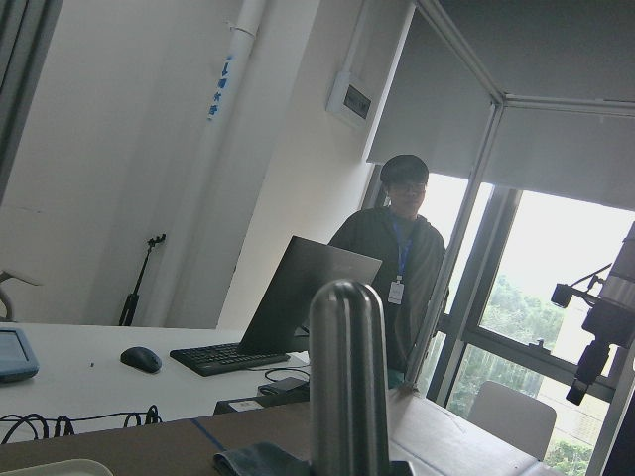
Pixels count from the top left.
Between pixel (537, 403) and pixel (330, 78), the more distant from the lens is pixel (330, 78).
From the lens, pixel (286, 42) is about 2.6 m away.
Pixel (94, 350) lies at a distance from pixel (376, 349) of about 1.3 m.
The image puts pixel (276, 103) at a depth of 2.5 m.
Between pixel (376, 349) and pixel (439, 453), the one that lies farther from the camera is pixel (439, 453).
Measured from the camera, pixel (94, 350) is 1.2 m away.
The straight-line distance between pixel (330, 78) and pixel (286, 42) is 0.3 m.
